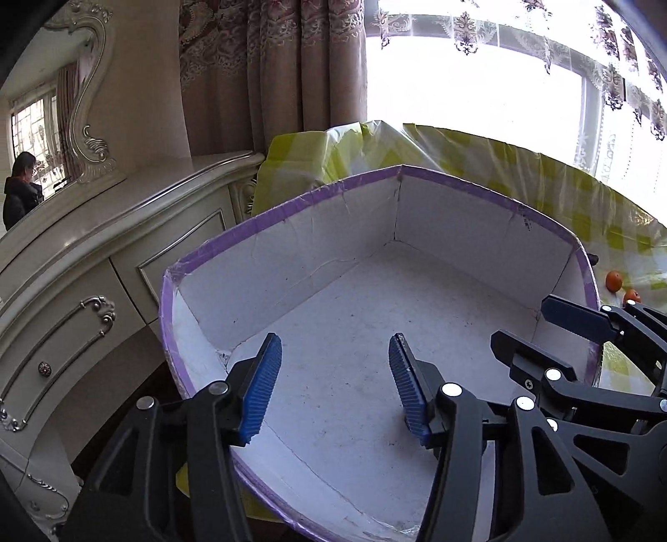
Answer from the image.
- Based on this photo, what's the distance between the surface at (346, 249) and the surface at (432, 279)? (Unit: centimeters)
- Somewhere around 11.6 cm.
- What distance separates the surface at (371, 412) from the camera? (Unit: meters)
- Around 0.188 m.
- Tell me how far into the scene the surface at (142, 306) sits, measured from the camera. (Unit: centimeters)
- Looks like 35.4 cm.
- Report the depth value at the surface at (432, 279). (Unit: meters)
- 0.311 m.
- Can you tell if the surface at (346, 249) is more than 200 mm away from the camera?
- yes
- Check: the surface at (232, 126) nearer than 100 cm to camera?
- yes
